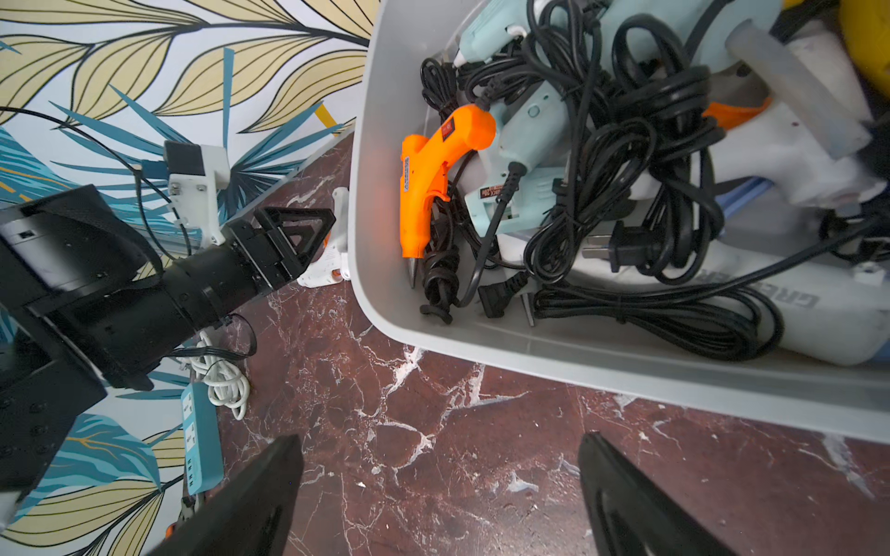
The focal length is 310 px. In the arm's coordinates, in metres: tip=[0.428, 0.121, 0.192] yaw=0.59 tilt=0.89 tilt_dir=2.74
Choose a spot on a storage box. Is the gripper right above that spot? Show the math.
Storage box: at (786, 388)
Going straight down, the gripper lands at: (567, 397)
Error right in the image ≈ 0.100 m
Error up in the image ≈ 0.017 m
Image right, in the arm's axes = (cos(yaw), sin(yaw)) = (cos(0.59), sin(0.59)) = (0.831, 0.556)
Image up, in the arm's axes = (-sin(yaw), cos(yaw)) = (-0.556, 0.831)
Move = error right * image right + error up * image up = 0.100 * (0.831, 0.556) + 0.017 * (-0.556, 0.831) = (0.074, 0.070) m
Target = tip + move = (0.428, 0.121) + (0.074, 0.070) = (0.502, 0.191) m
Length of the move = sqrt(0.074^2 + 0.070^2) = 0.102 m
Lined up (within 0.02 m)? 0.102 >= 0.02, so no
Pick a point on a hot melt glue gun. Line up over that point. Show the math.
Hot melt glue gun: at (467, 130)
Going straight down, the gripper lands at: (567, 397)
Error right in the image ≈ -0.028 m
Error up in the image ≈ 0.165 m
Image right, in the arm's axes = (cos(yaw), sin(yaw)) = (cos(0.59), sin(0.59)) = (0.831, 0.556)
Image up, in the arm's axes = (-sin(yaw), cos(yaw)) = (-0.556, 0.831)
Move = error right * image right + error up * image up = -0.028 * (0.831, 0.556) + 0.165 * (-0.556, 0.831) = (-0.115, 0.122) m
Target = tip + move = (0.428, 0.121) + (-0.115, 0.122) = (0.313, 0.243) m
Length of the move = sqrt((-0.115)^2 + 0.122^2) = 0.168 m
Lined up before the move (within 0.02 m)? 0.168 >= 0.02, so no
